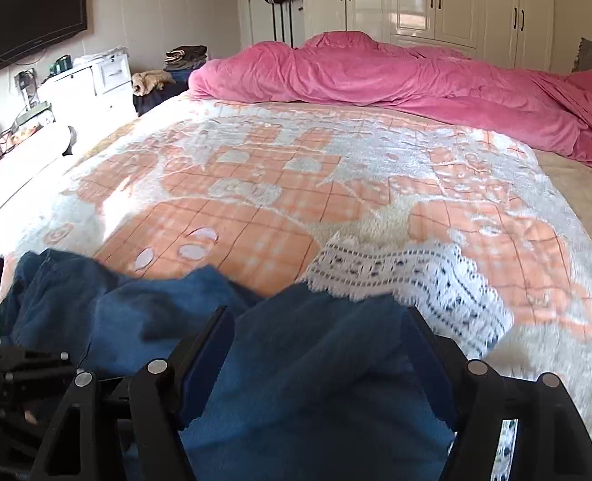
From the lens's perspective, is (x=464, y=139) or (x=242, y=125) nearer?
(x=464, y=139)

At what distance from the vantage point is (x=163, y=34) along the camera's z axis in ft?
5.53

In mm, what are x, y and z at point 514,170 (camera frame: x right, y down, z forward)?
(379, -124, 365)

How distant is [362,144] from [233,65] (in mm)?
530

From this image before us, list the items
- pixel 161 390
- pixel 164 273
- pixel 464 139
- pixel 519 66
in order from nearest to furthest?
pixel 161 390 → pixel 164 273 → pixel 464 139 → pixel 519 66

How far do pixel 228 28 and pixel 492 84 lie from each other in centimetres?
307.4

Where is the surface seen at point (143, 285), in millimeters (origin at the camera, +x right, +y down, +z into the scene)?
(-146, 42, 234)

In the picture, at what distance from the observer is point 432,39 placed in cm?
176.0

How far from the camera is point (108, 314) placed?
0.19 m

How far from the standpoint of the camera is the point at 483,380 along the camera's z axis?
0.06m

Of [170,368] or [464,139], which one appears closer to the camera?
[170,368]

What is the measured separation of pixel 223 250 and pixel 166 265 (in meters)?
0.07

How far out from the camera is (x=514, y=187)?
324 mm

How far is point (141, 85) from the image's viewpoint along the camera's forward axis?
1.34 meters

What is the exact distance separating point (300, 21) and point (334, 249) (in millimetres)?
3325

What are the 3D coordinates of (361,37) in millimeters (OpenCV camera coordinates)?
(334, -1106, 1188)

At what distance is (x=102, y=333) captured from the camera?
0.588 ft

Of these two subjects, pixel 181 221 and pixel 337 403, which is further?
pixel 181 221

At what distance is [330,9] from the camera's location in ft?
6.08

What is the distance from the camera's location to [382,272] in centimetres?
20.7

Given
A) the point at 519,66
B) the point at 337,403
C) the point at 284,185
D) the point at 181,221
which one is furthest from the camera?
the point at 519,66

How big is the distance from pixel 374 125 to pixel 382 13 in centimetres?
220.6

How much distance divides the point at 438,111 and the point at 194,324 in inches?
26.60
